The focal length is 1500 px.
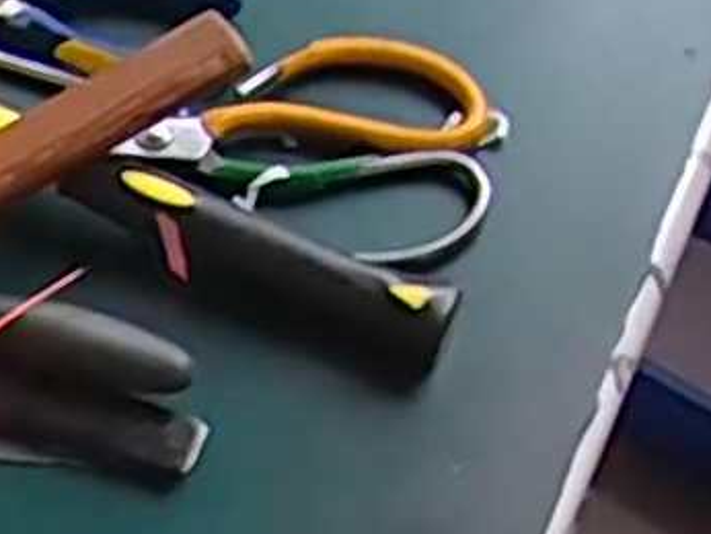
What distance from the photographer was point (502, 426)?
1.582 feet

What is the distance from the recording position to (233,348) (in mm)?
484

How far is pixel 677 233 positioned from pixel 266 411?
161 millimetres

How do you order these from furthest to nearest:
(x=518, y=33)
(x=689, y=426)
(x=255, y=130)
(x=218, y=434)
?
1. (x=689, y=426)
2. (x=518, y=33)
3. (x=255, y=130)
4. (x=218, y=434)

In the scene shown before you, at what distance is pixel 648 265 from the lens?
52.2 cm

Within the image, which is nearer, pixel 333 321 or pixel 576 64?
pixel 333 321

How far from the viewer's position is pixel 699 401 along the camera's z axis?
128.2 centimetres

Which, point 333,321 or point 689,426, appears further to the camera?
point 689,426

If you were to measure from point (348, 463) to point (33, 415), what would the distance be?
100mm

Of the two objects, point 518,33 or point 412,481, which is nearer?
point 412,481

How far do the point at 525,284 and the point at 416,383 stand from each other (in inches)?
2.12

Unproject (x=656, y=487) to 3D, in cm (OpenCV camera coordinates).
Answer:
(25.9, 19.2, 133.9)

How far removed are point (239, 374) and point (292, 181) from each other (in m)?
0.080

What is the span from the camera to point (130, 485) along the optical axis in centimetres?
46.1

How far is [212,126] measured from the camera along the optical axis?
538 mm

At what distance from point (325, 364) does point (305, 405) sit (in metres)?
0.017

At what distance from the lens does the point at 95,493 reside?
0.461 metres

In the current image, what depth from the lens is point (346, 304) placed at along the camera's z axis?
485 millimetres

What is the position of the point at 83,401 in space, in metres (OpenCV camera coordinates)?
(-0.086, 0.042, 0.465)

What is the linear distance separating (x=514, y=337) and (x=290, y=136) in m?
0.110

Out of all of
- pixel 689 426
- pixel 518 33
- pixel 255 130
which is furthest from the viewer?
pixel 689 426

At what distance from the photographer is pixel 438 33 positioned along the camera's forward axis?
604 millimetres

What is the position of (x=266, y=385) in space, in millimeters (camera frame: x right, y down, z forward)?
(-29, 38, 480)
